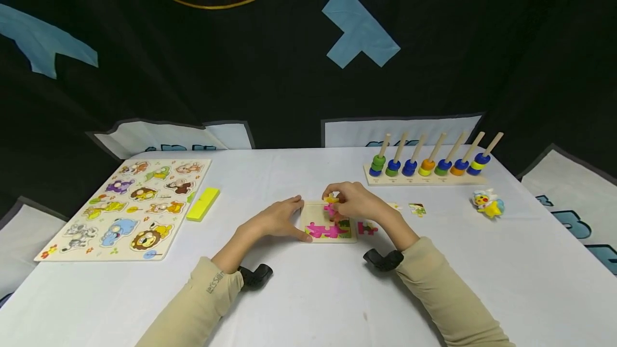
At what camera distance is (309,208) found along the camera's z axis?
0.506 metres

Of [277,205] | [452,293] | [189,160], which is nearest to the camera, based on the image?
[452,293]

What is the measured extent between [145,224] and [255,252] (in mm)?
235

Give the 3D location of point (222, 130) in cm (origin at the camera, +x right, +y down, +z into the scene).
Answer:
(-24.2, -12.3, 61.2)

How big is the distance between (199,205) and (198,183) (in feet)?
0.254

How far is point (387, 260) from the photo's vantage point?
1.192 ft

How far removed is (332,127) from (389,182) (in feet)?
0.695

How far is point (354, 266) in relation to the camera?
1.351 ft

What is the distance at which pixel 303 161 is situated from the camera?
0.617 m

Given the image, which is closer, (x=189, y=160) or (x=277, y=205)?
(x=277, y=205)

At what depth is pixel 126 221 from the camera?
0.471m

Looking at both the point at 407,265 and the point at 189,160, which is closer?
the point at 407,265

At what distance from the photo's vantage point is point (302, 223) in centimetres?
47.8

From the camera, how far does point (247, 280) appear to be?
354mm

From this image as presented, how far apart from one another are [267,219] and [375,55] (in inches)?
16.08

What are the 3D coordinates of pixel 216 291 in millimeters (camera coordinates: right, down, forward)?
(-130, 176, 310)

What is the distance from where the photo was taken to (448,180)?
568mm

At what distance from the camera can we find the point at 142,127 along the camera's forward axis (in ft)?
1.950

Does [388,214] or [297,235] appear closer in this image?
[388,214]

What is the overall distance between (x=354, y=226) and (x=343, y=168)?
0.189 meters

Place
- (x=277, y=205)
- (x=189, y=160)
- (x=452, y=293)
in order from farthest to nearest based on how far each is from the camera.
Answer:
1. (x=189, y=160)
2. (x=277, y=205)
3. (x=452, y=293)

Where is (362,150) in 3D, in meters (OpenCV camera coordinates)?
(0.133, -0.071, 0.661)

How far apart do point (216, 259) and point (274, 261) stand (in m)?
0.109
